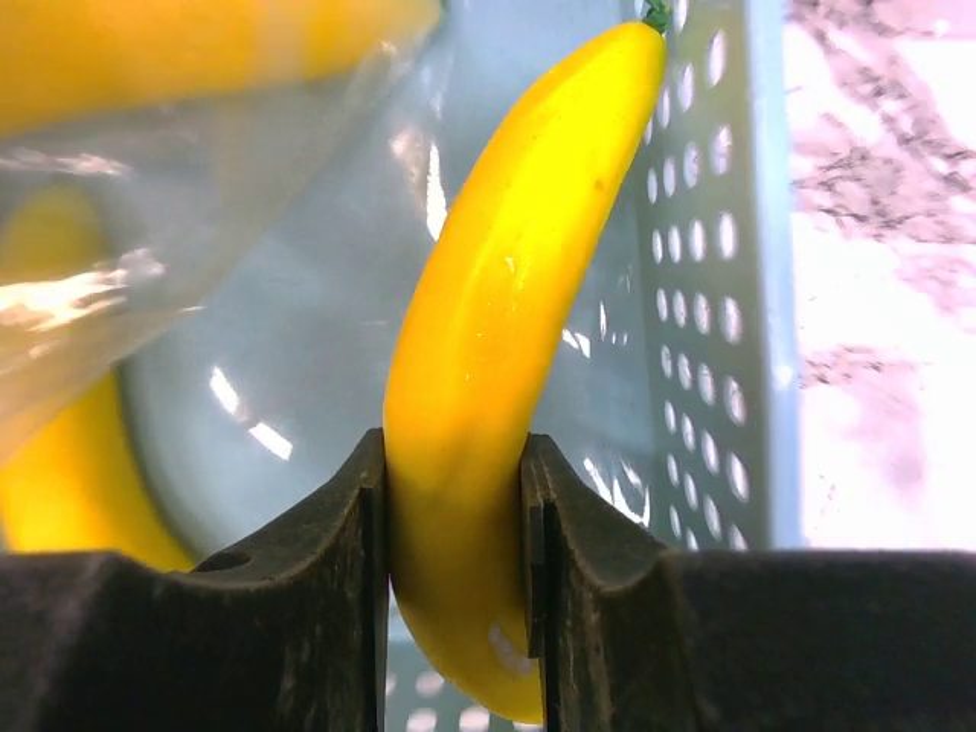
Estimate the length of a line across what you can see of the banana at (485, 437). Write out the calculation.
Actual size: about 12.9 cm
Endpoints: (442, 674), (555, 65)
Size in pixels = sqrt((555 - 442)^2 + (674 - 65)^2) = 619 px
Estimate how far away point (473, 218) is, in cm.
11.0
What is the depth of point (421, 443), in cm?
10.9
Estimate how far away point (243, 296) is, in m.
0.183
